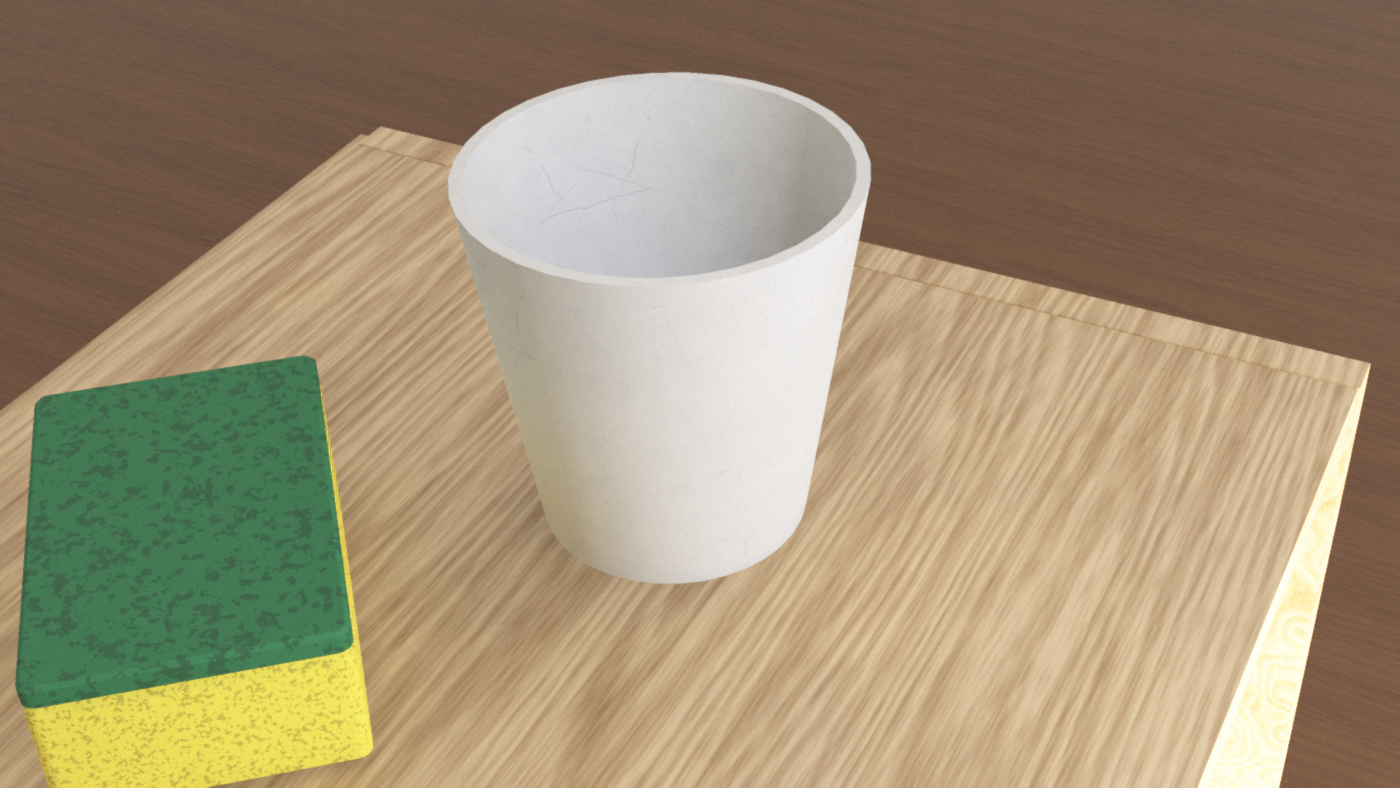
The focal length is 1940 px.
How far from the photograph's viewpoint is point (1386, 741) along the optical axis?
125.4cm

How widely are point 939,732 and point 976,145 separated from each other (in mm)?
1539

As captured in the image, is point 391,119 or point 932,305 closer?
point 932,305

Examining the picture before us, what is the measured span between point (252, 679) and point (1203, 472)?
23.1 centimetres

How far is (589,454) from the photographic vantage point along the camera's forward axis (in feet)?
1.372

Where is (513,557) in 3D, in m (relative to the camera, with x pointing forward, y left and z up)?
(0.452, 0.044, -0.038)

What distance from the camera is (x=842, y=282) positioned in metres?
0.410

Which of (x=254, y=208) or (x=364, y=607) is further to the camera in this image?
(x=254, y=208)

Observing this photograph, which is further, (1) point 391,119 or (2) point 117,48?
(2) point 117,48

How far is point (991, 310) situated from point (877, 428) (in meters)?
0.062

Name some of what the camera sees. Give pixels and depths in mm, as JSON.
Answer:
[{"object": "sponge", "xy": [188, 583], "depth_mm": 393}]

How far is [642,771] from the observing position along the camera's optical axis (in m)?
0.398

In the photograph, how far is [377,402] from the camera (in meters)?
0.503

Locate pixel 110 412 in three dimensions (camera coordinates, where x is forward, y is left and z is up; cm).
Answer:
(44.0, 13.4, -0.4)

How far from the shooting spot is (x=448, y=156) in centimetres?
60.5

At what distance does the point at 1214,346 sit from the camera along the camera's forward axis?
0.511 m

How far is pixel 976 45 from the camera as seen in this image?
6.781 ft

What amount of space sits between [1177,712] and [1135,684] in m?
0.011
